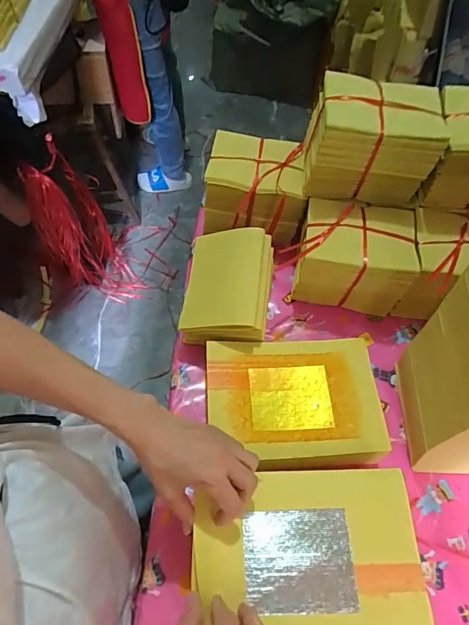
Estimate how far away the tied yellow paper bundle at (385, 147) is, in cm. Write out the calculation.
Edges: (304, 139), (449, 139)
True size ≈ 21.3 cm
Apparent size = 449 - 304 = 145 px
Focal length ≈ 410 px
Depth = focal length · true size / apparent size = 410 · 21.3 / 145 = 60.2 cm
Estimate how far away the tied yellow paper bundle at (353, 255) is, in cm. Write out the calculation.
Edges: (301, 245), (420, 268)
True size ≈ 19.1 cm
Apparent size = √((420 - 301)² + (268 - 245)²) = 121 px
Depth = focal length · true size / apparent size = 410 · 19.1 / 121 = 64.7 cm
